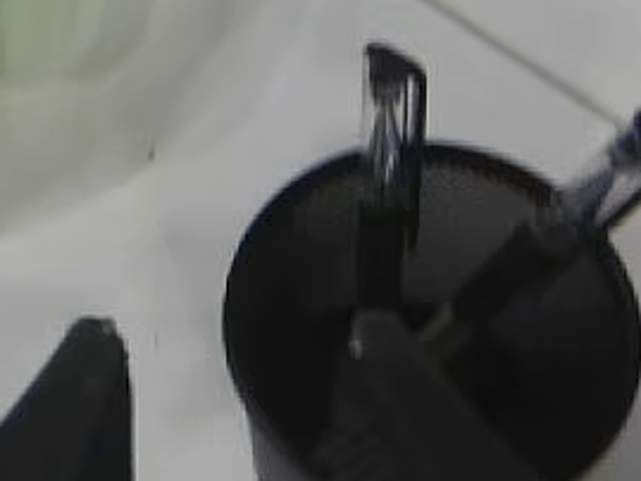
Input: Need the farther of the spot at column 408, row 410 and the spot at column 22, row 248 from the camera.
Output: The spot at column 22, row 248.
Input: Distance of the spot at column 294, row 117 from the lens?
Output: Approximately 14.9in.
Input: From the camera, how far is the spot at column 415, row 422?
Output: Approximately 3.8in.
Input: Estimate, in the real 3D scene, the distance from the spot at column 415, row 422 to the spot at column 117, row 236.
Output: Approximately 10.7in.
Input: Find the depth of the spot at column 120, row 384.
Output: Approximately 4.1in.
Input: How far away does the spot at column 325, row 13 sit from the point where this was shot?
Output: Approximately 15.6in.
